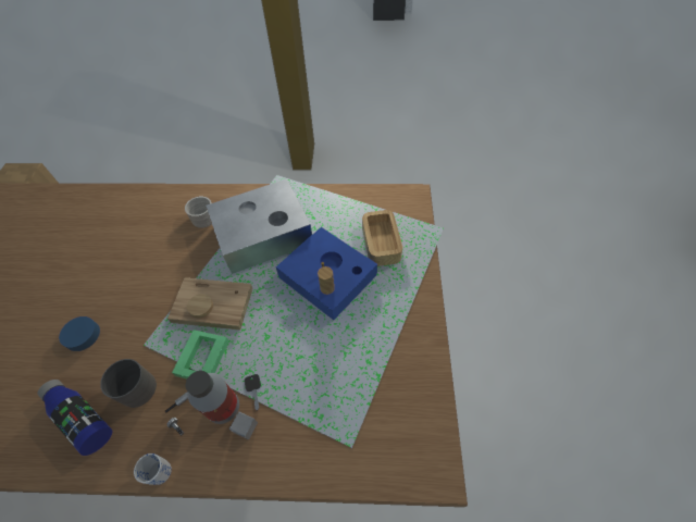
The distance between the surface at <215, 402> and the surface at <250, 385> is 88 millimetres.
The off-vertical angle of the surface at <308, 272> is 90 degrees.
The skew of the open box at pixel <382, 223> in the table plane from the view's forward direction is 6 degrees.
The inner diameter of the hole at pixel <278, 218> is 35 millimetres.
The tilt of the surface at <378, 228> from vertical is 90 degrees.
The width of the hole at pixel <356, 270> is 17 millimetres.
